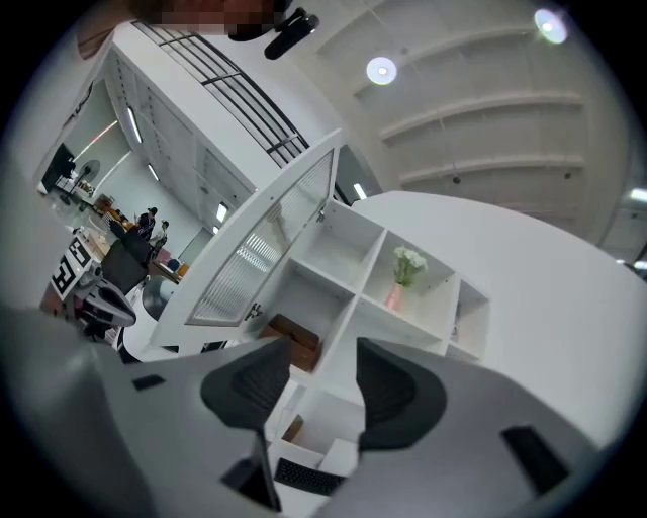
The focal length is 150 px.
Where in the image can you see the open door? 258,252
